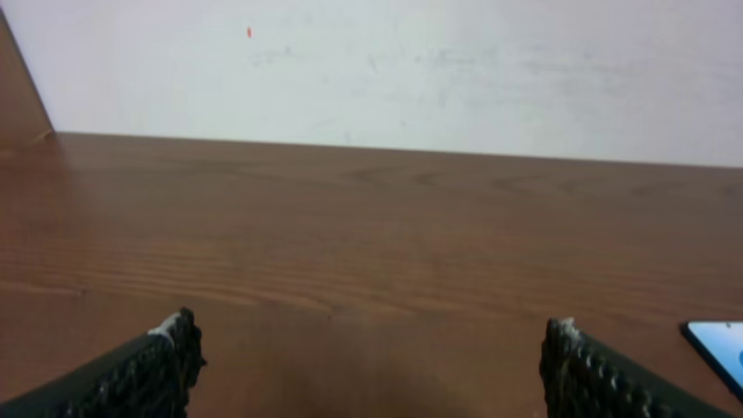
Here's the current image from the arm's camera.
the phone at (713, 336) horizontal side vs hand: right
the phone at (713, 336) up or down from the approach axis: down
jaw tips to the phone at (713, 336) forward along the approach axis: 15.3 cm
